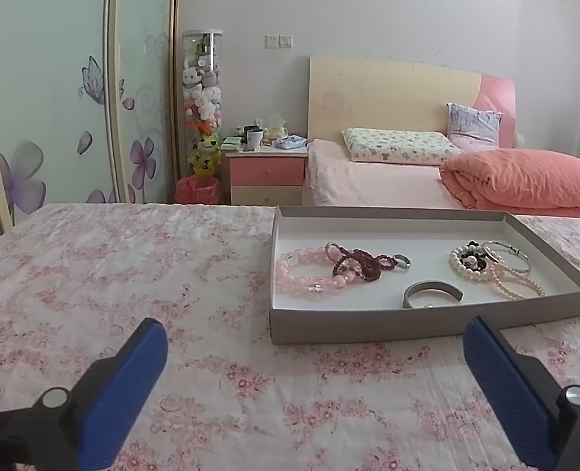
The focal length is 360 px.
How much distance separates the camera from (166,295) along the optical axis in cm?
33.2

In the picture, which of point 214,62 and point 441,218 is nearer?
point 441,218

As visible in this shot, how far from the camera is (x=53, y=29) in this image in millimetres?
883

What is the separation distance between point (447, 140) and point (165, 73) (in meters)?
1.798

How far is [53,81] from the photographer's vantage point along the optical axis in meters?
0.962

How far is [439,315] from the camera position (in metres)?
0.263

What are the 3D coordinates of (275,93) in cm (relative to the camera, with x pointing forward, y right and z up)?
(220.9, -10.4, 91.5)

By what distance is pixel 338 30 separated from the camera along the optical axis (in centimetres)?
202.7

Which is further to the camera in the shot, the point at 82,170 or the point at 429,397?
the point at 82,170

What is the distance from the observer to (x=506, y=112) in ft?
6.940

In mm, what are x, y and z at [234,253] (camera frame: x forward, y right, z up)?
(409, -64, -21)

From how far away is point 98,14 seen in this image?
1.140 meters

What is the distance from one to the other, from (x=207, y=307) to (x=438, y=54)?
2.421 meters

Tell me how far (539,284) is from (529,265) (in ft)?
0.134

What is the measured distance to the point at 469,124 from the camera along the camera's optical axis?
2055 millimetres

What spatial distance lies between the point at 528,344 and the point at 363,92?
213.7 cm

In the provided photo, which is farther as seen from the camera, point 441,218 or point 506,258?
point 441,218
